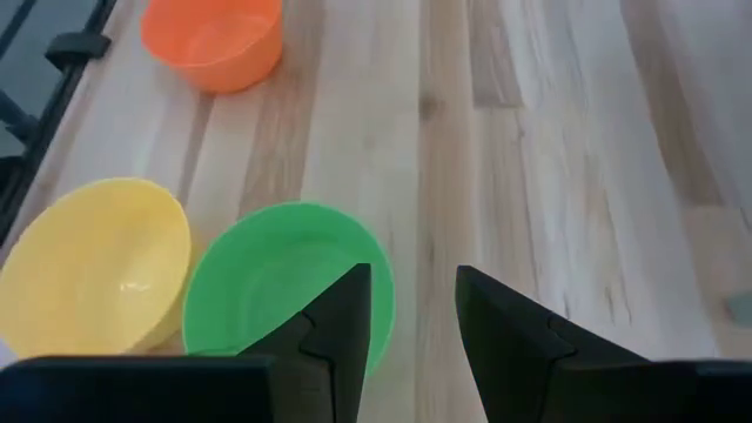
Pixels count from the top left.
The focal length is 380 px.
Operator: Gripper pointing at the small glossy green plastic bowl at <283, 254> with under 2 in of offset from its axis?
Robot: Nope
Operator: Tell me the sideways offset of the yellow bowl at <98, 268> relative to the end effector. Reply in plain English.
Robot: 8.6 in left or so.
Operator: By how much should the gripper move forward to bring its tips level with the glossy orange-red plastic mini bowl at <215, 37>? Reply in plain English.
Robot: 11.8 in in the pointing direction.
Operator: how to center the jaws on the glossy orange-red plastic mini bowl at <215, 37>? left or right, up or down, how much
Reply in plain English.
Robot: Shift it 6.6 in left and 3.4 in up.
Operator: If I'm looking through this camera, how far away is the small glossy green plastic bowl at <283, 254>? Reply in plain English.
Robot: Roughly 10.5 in from the viewpoint.
